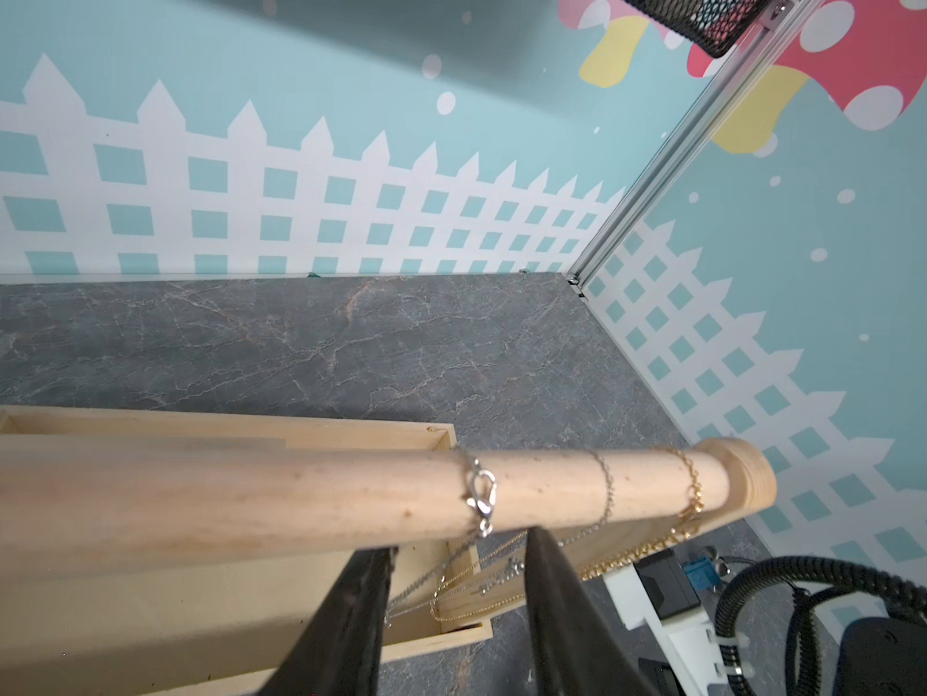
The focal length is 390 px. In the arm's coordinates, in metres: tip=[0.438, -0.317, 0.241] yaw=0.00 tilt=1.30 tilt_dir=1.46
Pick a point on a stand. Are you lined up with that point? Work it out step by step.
Stand: at (189, 506)
Going straight down, the gripper lands at: (449, 557)
Error right in the image ≈ -0.055 m
Error up in the image ≈ -0.006 m (measured parallel to the ground, though from here the point appears above the landing spot)
Image right, in the arm's axes = (cos(yaw), sin(yaw)) = (cos(0.00), sin(0.00)) = (1.000, 0.000)
Image up, in the arm's axes = (-sin(yaw), cos(yaw)) = (0.000, 1.000)
Move = error right × image right + error up × image up = -0.055 × (1.000, 0.000) + (-0.006) × (0.000, 1.000) = (-0.055, -0.006) m
New position = tip + move = (0.438, -0.317) + (-0.055, -0.006) = (0.383, -0.323) m
Length of the move = √((-0.055)² + (-0.006)²) = 0.055 m
Lined up (within 0.02 m)? 0.055 ≥ 0.02, so no
